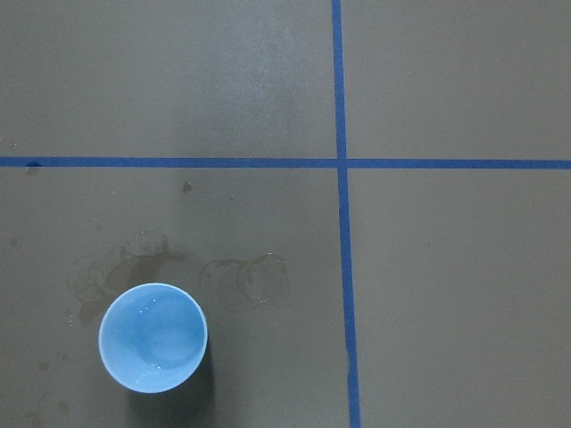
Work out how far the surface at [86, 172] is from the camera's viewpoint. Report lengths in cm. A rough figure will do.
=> 41
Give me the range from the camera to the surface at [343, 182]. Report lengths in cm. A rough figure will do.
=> 42
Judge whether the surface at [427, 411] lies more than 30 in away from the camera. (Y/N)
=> N
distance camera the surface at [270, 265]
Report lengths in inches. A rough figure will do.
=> 16
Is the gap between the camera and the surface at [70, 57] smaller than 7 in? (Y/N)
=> N
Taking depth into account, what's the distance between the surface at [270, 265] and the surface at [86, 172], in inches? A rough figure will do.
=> 8
